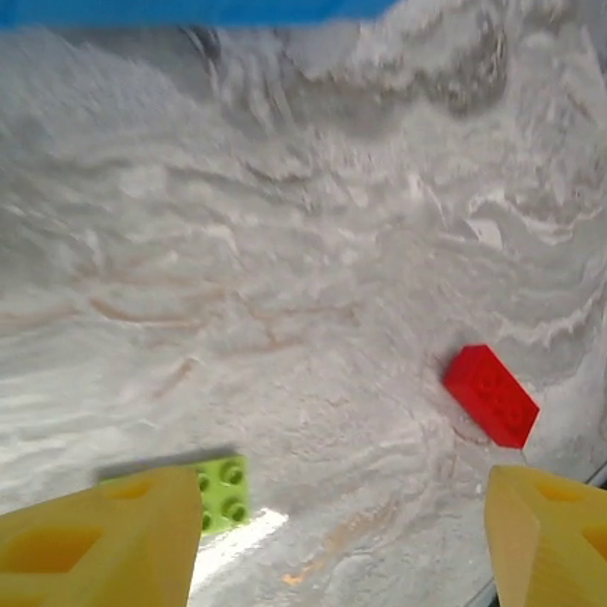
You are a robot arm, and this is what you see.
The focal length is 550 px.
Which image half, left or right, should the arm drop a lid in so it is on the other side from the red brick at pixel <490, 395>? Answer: left
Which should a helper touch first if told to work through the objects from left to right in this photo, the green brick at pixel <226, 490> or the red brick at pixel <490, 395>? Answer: the green brick
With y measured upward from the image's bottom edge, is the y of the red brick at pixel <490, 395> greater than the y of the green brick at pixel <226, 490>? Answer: yes
